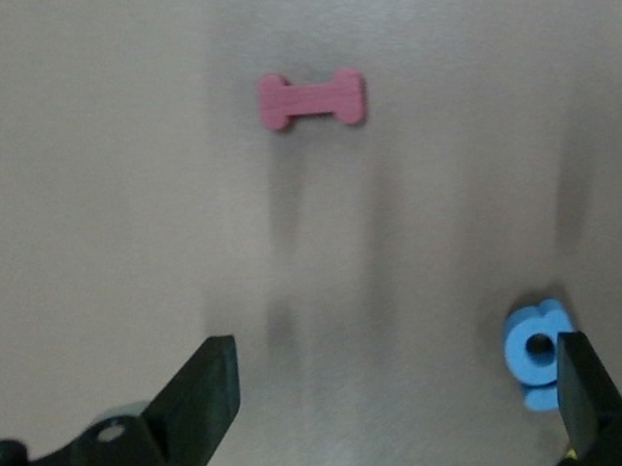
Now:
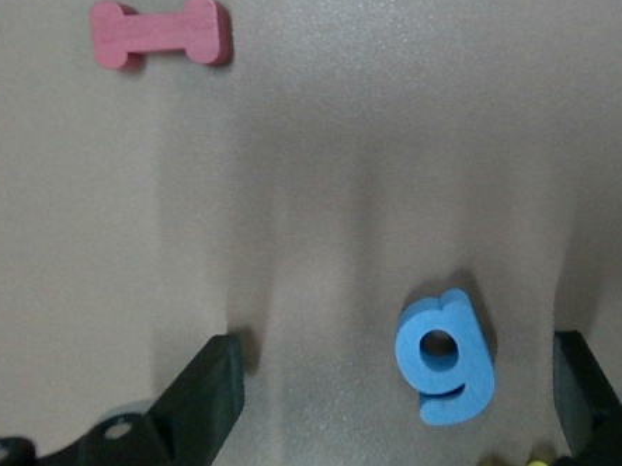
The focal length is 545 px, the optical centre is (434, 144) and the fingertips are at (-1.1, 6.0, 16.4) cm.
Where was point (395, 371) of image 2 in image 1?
[504, 367]
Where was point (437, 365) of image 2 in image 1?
[539, 361]
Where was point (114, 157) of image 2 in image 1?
[272, 199]
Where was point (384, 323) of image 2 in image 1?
[492, 328]
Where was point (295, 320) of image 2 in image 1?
[419, 328]
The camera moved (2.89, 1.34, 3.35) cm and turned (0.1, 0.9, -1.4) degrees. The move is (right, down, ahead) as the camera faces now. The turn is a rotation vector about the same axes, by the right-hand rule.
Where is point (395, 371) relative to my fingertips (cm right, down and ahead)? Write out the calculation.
Same point in image 1: (504, 367)
Lens distortion: small
Corrected for the turn = (504, 367) rotated by (-0.1, -0.9, 1.4) degrees = (490, 369)
Disparity in x = 490 - 395 = 95 px
Pixels from centre = 490 - 434 = 56 px
Depth = (focal length * move right - pixels from centre * move ahead) / disparity = (545 * 2.89 - 56 * 3.35) / 95 = (1575.05 - 187.6) / 95 = 1387.45 / 95 = 14.6 cm
Right of the camera = (x - centre x) * depth / focal length = (395 - 434) * 14.6 / 545 = -1.0 cm
Down from the camera = (y - centre y) * depth / focal length = (371 - 144) * 14.6 / 545 = 6.1 cm
From the fingertips = (right, down, depth) - fingertips = (-1.0, 6.1, 14.6) - (-1.1, 6.0, 16.4) = (0.1, 0.1, -1.8) cm
Between the fingers? yes
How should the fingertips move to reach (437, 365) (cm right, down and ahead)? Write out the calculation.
Same point in image 1: (539, 361)
Lens distortion: small
Corrected for the turn = (539, 361) rotated by (-0.1, -0.9, 1.4) degrees = (525, 364)
Disparity in x = 525 - 437 = 88 px
Pixels from centre = 525 - 434 = 91 px
Depth = (focal length * move right - pixels from centre * move ahead) / disparity = (545 * 2.89 - 91 * 3.35) / 88 = (1575.05 - 304.85) / 88 = 1270.2 / 88 = 14.4 cm
Right of the camera = (x - centre x) * depth / focal length = (437 - 434) * 14.4 / 545 = 0.1 cm
Down from the camera = (y - centre y) * depth / focal length = (365 - 144) * 14.4 / 545 = 5.8 cm
From the fingertips = (right, down, depth) - fingertips = (0.1, 5.8, 14.4) - (-1.1, 6.0, 16.4) = (1.2, -0.2, -2.0) cm
Between the fingers? yes
